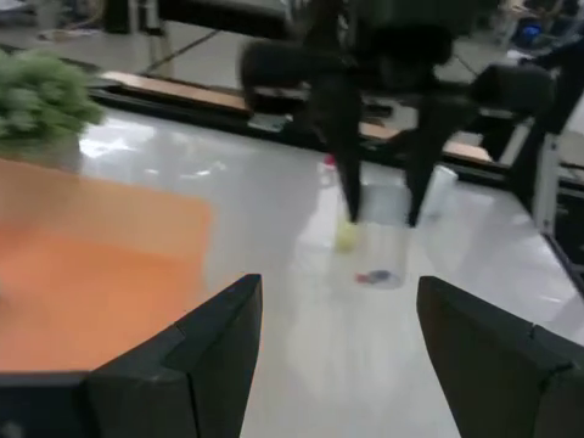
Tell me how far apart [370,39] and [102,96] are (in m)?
0.539

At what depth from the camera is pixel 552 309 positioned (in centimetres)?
41.6

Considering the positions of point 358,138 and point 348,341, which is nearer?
point 358,138

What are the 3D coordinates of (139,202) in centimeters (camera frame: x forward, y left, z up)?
(36.1, 13.7, 1.5)

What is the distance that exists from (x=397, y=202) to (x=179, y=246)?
0.218 metres

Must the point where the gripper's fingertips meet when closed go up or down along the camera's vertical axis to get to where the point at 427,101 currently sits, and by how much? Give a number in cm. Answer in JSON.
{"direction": "up", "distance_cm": 9.6}

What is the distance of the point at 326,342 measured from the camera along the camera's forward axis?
329 mm

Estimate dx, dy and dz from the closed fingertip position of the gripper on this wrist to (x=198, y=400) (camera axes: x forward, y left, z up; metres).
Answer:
(-0.048, 0.029, -0.008)

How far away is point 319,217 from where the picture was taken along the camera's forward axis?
0.489 meters

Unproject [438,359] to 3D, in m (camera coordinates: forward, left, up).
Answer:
(0.092, -0.035, -0.034)

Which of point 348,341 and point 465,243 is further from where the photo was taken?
point 465,243

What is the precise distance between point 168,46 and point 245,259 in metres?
0.831

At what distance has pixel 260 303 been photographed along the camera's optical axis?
0.102 metres

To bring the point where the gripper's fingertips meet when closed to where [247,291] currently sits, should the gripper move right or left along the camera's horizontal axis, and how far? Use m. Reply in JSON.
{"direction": "left", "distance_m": 0.025}

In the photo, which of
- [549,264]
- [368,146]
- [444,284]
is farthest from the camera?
[368,146]

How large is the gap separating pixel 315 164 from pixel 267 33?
0.467 m

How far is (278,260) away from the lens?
0.407 metres

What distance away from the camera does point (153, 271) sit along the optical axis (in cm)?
36.3

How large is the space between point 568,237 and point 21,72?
30.34 inches

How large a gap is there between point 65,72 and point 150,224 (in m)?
0.176

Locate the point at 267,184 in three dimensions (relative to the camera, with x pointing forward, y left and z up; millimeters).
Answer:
(533, 33, 46)

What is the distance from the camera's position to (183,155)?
560mm

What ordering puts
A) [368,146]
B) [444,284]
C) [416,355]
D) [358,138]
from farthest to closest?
[368,146] > [416,355] > [358,138] > [444,284]

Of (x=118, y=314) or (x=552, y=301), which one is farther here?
(x=552, y=301)

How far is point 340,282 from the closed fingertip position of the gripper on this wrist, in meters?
0.290

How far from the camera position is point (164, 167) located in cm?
52.1

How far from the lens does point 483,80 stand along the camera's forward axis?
0.819 feet
